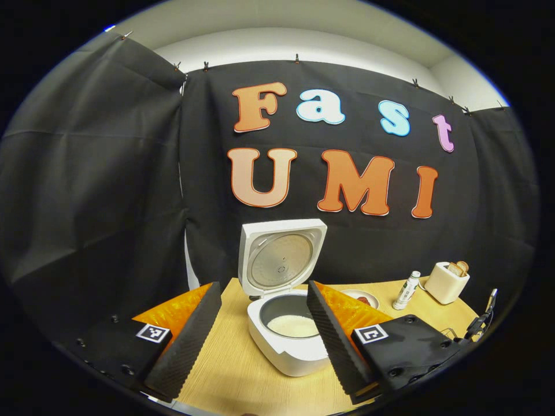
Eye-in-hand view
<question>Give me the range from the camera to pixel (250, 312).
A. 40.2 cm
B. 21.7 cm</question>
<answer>A.</answer>
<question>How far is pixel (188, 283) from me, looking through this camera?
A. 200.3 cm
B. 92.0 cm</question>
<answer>B.</answer>
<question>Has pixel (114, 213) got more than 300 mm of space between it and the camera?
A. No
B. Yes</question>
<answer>B.</answer>
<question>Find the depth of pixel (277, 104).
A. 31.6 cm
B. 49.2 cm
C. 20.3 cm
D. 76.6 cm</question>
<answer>D.</answer>
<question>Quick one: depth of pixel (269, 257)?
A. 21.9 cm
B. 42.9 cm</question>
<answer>B.</answer>
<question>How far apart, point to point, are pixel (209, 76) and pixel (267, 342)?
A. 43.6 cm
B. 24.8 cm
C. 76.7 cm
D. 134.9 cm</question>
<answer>D.</answer>
